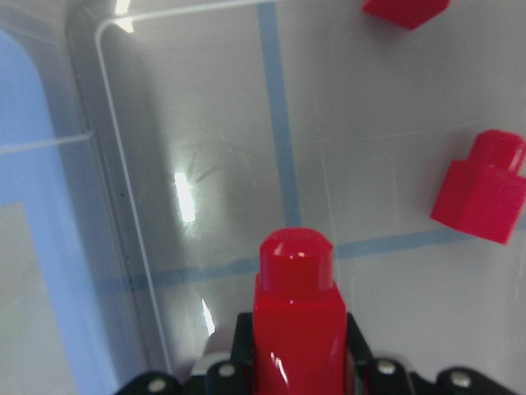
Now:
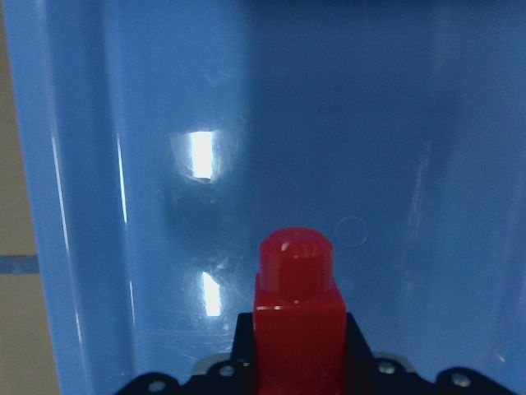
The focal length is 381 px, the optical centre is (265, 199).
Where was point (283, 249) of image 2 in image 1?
moved
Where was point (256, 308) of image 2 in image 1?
moved
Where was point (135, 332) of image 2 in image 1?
out of view
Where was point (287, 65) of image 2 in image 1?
out of view
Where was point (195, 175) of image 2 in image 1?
out of view
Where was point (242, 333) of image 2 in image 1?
on the gripper
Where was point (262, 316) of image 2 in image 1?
moved
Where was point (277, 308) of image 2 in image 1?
moved
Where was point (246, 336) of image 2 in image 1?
on the gripper
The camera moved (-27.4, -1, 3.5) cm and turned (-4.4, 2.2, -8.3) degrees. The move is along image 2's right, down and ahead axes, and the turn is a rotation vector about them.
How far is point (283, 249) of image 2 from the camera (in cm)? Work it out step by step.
In image 1: it moved, so can't triangulate
Depth ≈ 12.8 cm
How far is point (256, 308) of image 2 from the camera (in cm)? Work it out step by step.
In image 1: it moved, so can't triangulate
Depth ≈ 12.6 cm
